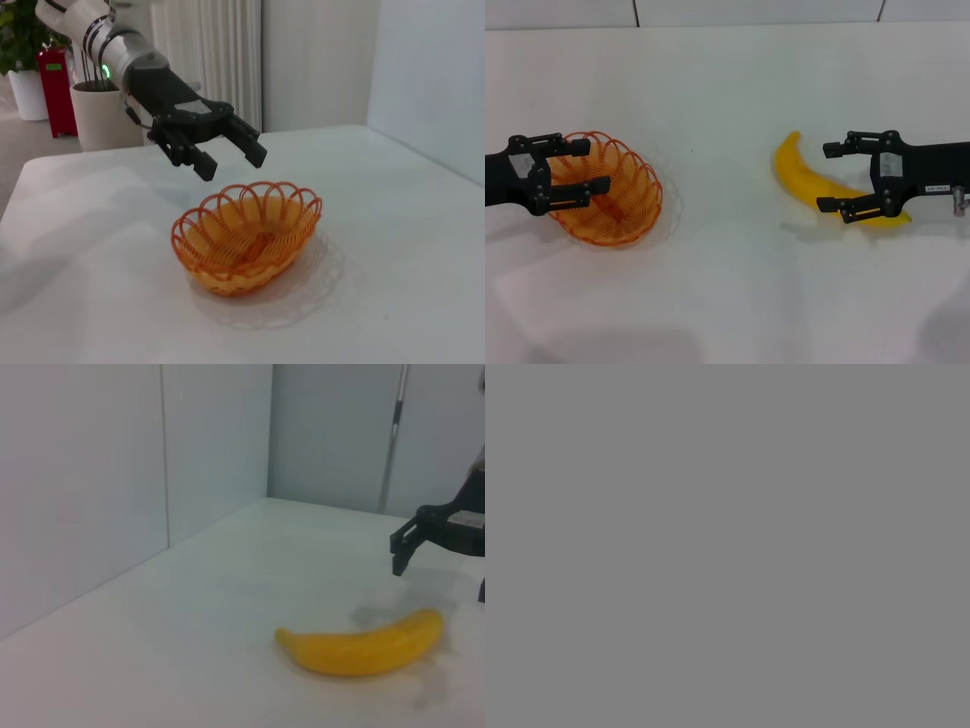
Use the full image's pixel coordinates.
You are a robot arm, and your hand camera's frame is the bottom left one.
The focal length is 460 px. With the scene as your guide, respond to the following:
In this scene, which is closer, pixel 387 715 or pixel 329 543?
pixel 387 715

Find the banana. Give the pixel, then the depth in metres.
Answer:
(363, 646), 0.433 metres

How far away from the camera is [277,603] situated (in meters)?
0.557

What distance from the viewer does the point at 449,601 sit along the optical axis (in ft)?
1.870

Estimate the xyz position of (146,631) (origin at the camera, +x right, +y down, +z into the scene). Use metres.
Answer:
(-0.097, 0.089, 0.495)

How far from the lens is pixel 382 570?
2.142 ft

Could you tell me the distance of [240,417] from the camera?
83.1 cm

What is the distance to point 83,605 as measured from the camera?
545mm

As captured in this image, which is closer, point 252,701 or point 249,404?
point 252,701

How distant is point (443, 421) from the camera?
32.58 inches

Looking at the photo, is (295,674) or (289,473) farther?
(289,473)

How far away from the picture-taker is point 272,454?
3.257 ft

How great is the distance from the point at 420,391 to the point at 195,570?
52.8 cm

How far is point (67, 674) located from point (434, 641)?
0.362 metres

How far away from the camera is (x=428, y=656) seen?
0.462 metres

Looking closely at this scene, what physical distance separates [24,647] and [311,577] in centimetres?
35.7

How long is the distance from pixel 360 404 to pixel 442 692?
2.032 ft

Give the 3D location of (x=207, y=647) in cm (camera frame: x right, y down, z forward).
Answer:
(-3.1, 10.1, 46.9)
